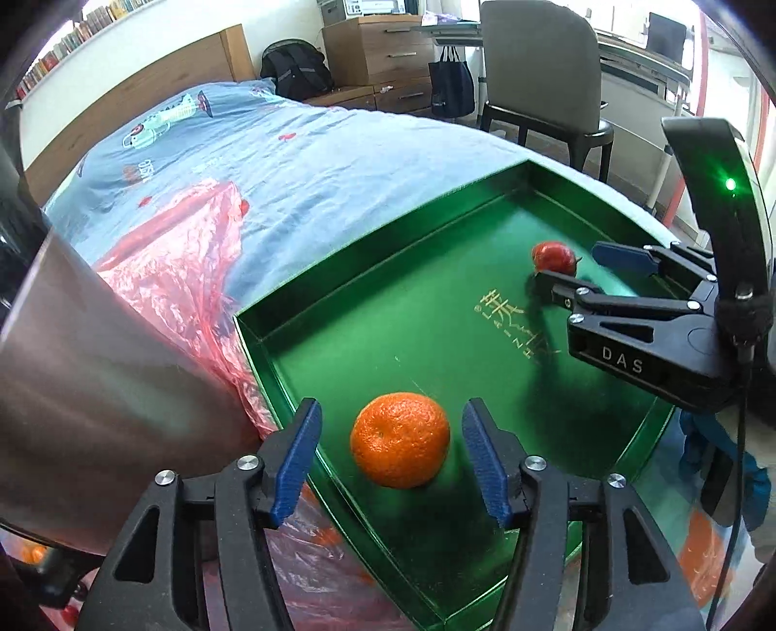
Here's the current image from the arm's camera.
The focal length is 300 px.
Can you estimate how wide the orange mandarin located at x=400, y=440 actually is?

The orange mandarin located at x=400, y=440 is approximately 1.8 inches in width.

What depth does the camera see the green metal tray located at x=388, y=253 at?

The depth at the green metal tray located at x=388, y=253 is 9.1 inches.

From the camera's point of view, which is nearer: the apple located at x=553, y=255 or the red plastic bag located at x=184, y=272?

Of the red plastic bag located at x=184, y=272 and the apple located at x=553, y=255, the one nearer the lens is the apple.

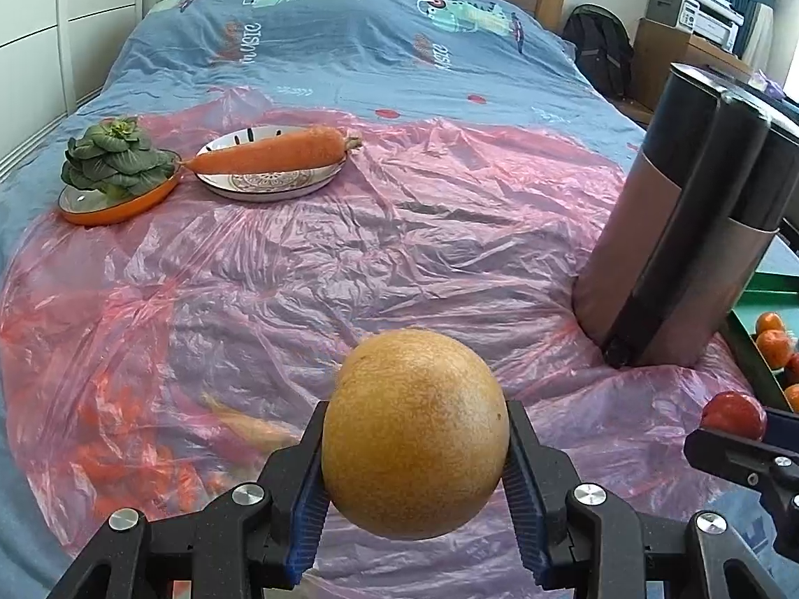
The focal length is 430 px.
Can you estimate how wide the round yellow-brown fruit located at x=416, y=433 actually is?

The round yellow-brown fruit located at x=416, y=433 is approximately 1.6 inches in width.

What depth does the camera see the blue bed cover located at x=342, y=33 at?

The depth at the blue bed cover located at x=342, y=33 is 38.3 inches.

From the camera's point of view, which is nearer: the orange dish located at x=115, y=208 or the round yellow-brown fruit located at x=416, y=433?

Of the round yellow-brown fruit located at x=416, y=433 and the orange dish located at x=115, y=208, the one nearer the lens is the round yellow-brown fruit.

